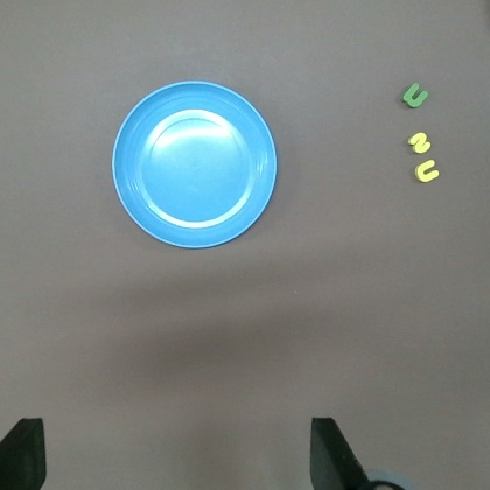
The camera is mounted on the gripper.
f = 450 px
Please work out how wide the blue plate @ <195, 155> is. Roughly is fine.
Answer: 197mm
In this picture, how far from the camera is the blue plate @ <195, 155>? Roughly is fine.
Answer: 559mm
